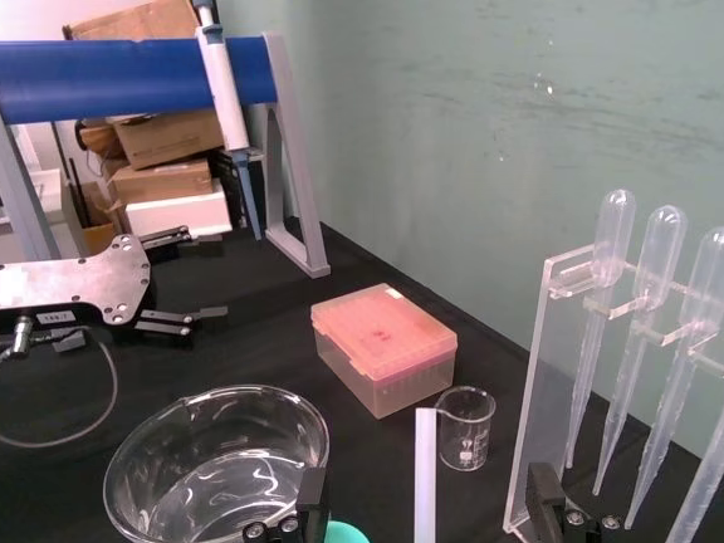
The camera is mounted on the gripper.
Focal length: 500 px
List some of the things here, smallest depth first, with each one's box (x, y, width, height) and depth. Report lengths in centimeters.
1. plastic transfer pipette: [593, 206, 93, 289]; 18.2 cm
2. plastic transfer pipette: [564, 190, 71, 278]; 20.3 cm
3. small glass beaker: [435, 386, 61, 85]; 36.7 cm
4. pink plastic box: [312, 284, 146, 135]; 39.4 cm
5. cardboard box: [64, 0, 135, 40]; 144.8 cm
6. cardboard box: [114, 109, 110, 61]; 160.4 cm
7. cardboard box: [112, 160, 100, 45]; 160.8 cm

